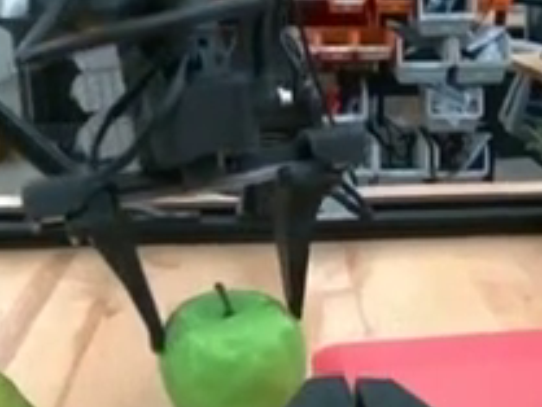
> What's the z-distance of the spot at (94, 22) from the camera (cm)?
36cm.
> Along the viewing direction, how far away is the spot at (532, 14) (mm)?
2424mm.
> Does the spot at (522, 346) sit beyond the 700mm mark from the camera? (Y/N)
N.
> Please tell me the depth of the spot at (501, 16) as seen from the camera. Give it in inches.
88in.
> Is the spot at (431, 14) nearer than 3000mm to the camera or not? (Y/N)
Y.
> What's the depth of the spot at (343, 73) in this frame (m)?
2.24m.
